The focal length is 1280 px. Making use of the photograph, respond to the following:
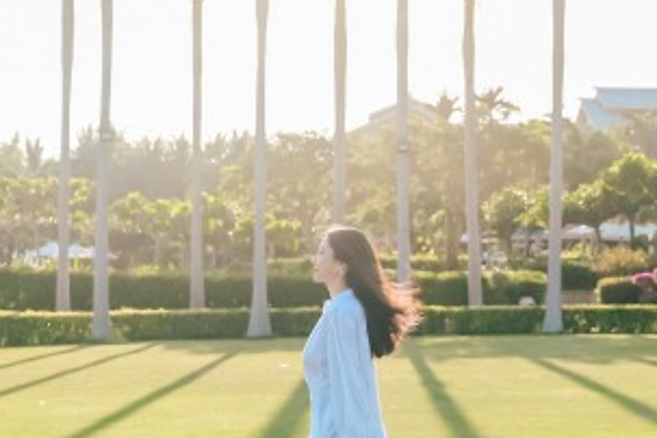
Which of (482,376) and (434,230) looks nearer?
(482,376)

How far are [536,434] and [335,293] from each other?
25.3 feet

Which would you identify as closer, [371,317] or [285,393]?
[371,317]

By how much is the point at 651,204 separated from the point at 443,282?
49.7 feet

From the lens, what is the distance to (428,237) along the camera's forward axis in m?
70.9

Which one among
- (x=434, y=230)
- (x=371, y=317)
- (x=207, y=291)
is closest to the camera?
(x=371, y=317)

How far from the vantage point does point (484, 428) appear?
44.3 feet

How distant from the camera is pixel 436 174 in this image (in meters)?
65.3

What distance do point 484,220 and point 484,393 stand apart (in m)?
43.6

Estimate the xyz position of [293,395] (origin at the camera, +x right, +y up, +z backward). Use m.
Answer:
(-0.46, -2.39, -17.31)

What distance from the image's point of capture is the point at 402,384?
19013 millimetres

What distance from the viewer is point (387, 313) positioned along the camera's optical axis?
18.4ft

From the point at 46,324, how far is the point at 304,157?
4154 cm

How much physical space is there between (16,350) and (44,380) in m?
9.43

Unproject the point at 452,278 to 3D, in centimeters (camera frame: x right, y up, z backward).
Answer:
(404, -194, -4155)

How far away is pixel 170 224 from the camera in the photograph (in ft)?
206

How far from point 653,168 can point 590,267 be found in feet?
19.3

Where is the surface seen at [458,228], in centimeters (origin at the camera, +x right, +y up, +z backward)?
(677, -51, -6620)

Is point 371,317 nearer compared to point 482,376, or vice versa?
point 371,317

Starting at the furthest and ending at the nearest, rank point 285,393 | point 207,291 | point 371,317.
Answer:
point 207,291 → point 285,393 → point 371,317

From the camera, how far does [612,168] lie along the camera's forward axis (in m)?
52.0

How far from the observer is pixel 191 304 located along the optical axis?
38930mm

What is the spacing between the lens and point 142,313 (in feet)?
112
